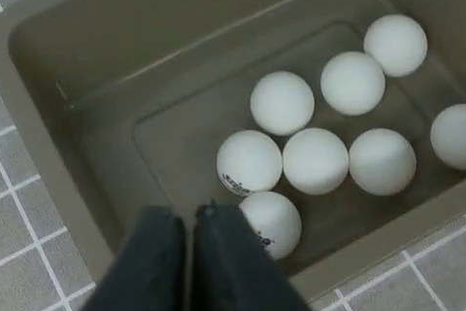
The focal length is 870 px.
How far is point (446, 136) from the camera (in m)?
0.529
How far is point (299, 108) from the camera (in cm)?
54.1
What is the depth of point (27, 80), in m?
0.504
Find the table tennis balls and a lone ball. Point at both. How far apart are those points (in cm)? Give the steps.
Table tennis balls: pixel (316, 160), depth: about 51.6 cm
Lone ball: pixel (464, 137), depth: about 52.3 cm
Gap across the image: about 9.0 cm
Depth gap = 52.3 - 51.6 = 0.7 cm
Distance = sqrt(gap across the image^2 + depth gap^2) = sqrt(9.0^2 + 0.7^2) = 9.0 cm
